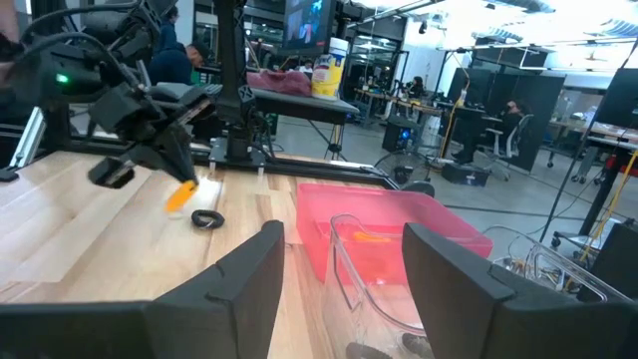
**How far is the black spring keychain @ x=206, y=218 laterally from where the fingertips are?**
left 7.1 in

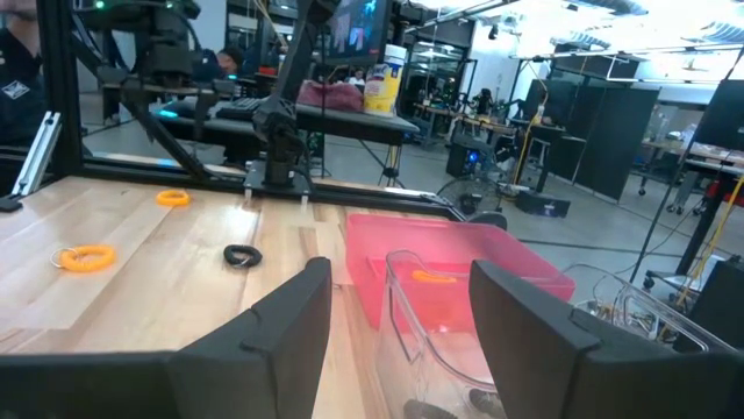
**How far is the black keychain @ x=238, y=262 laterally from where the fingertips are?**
left 6.9 in

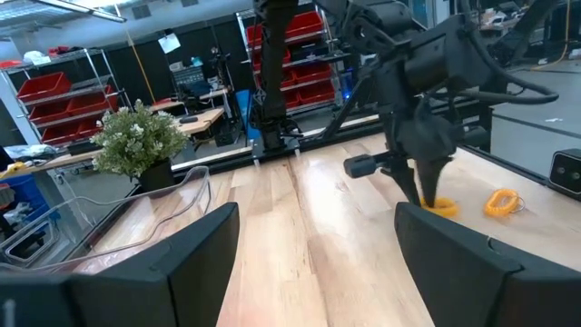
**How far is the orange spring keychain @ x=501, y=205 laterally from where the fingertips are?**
right 10.4 in

